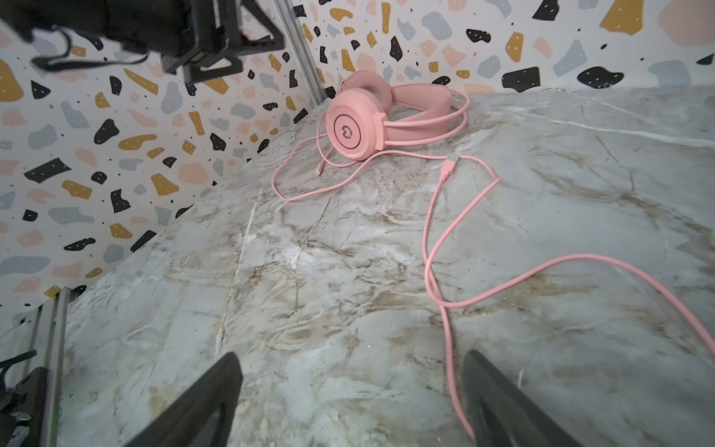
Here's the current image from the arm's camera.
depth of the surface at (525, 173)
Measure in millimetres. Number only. 290
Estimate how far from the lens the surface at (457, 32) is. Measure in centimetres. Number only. 44.6
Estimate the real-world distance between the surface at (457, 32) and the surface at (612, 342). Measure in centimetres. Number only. 47.9
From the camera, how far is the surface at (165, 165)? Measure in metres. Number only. 0.564
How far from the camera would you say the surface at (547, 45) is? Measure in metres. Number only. 0.382
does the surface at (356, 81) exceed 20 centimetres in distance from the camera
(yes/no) Yes.
